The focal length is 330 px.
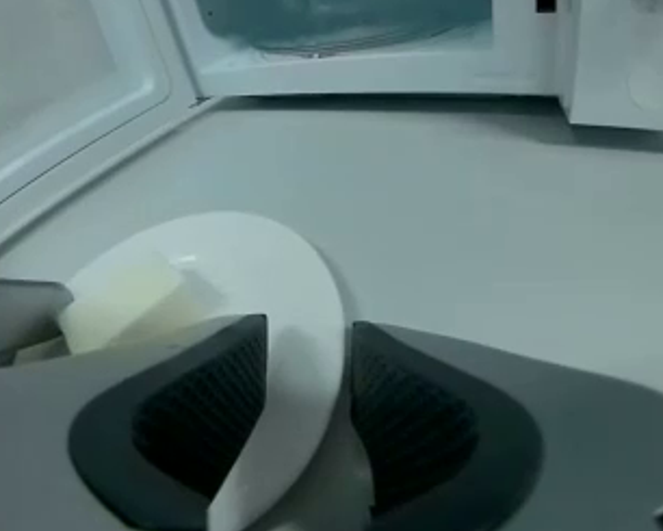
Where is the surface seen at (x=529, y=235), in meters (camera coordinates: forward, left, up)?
(0.143, -0.093, 0.010)

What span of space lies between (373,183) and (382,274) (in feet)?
0.21

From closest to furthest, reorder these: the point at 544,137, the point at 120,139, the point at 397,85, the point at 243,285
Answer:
the point at 243,285 < the point at 544,137 < the point at 397,85 < the point at 120,139

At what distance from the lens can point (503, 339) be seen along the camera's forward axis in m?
0.12

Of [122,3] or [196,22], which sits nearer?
[122,3]

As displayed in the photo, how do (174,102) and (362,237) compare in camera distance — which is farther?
(174,102)

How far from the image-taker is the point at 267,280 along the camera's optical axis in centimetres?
14.4

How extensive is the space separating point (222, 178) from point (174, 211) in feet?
0.14

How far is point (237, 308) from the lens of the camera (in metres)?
0.15

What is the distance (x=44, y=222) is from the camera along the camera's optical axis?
0.23 m

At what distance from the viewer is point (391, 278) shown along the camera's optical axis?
148 millimetres

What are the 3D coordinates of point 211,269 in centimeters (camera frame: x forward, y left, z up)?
(15.2, 5.6, -0.4)

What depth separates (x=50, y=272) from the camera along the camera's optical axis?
186mm

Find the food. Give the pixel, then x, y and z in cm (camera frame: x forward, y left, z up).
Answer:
(135, 304), at (13.2, 8.3, -2.1)

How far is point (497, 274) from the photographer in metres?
0.14

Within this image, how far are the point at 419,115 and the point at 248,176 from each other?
0.450ft

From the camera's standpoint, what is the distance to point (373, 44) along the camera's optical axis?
22.9 centimetres

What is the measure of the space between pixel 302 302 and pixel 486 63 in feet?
0.60
